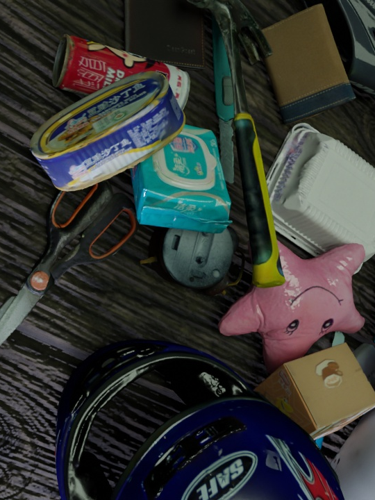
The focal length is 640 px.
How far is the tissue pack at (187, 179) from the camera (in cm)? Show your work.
Edge pixels: (186, 124), (186, 230)
Actual size across the line of sight ≈ 10.8 cm
Size in pixels = 230 − 124 = 106 px
Depth = focal length × actual size / size in pixels = 640 × 10.8 / 106 = 65.2 cm
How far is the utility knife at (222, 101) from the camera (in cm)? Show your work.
Edge pixels: (218, 26), (228, 183)
Actual size across the line of sight ≈ 18.0 cm
Size in pixels = √((228 − 218)² + (183 − 26)²) = 157 px
Depth = focal length × actual size / size in pixels = 640 × 18.0 / 157 = 73.4 cm
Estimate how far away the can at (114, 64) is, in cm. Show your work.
Edge pixels: (55, 59), (189, 94)
Actual size across the line of sight ≈ 14.2 cm
Size in pixels = √((189 − 55)² + (94 − 59)²) = 138 px
Depth = focal length × actual size / size in pixels = 640 × 14.2 / 138 = 65.9 cm
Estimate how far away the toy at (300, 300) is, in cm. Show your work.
Edge pixels: (219, 323), (364, 323)
Actual size across the line of sight ≈ 16.8 cm
Size in pixels = 364 − 219 = 145 px
Depth = focal length × actual size / size in pixels = 640 × 16.8 / 145 = 74.2 cm
